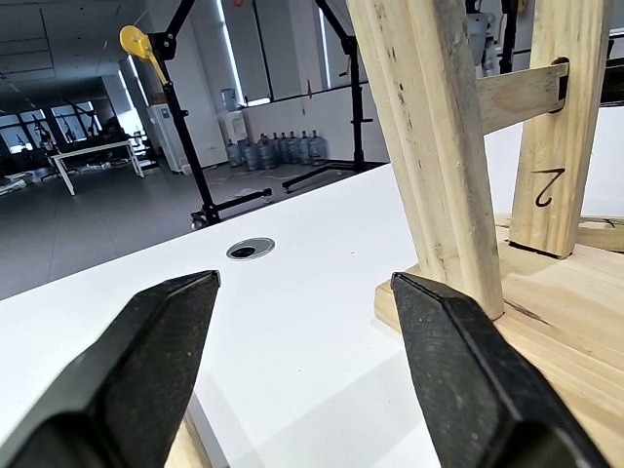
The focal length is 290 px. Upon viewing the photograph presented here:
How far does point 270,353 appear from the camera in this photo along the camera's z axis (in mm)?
206

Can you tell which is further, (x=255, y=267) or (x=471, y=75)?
(x=255, y=267)

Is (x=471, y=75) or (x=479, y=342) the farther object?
(x=471, y=75)

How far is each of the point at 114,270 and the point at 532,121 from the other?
1.430 feet

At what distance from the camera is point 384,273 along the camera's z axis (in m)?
0.271

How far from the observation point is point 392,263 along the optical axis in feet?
0.928

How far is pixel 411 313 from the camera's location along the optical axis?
0.278 feet

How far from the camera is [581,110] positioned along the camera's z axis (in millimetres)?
174

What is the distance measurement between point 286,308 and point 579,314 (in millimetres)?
191

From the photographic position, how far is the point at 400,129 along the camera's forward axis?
0.456 feet

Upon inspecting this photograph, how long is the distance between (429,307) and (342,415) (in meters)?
0.113

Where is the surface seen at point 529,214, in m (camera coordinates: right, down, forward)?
(0.161, -0.031, 0.219)

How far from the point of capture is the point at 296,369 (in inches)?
7.53

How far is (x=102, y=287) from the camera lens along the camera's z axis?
32.8cm

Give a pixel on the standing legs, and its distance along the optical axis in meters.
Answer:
[429,146], 0.133 meters

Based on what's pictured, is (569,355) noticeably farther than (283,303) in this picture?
No

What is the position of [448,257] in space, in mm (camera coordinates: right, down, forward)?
(72, 1, 157)

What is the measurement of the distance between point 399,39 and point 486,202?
0.081 meters
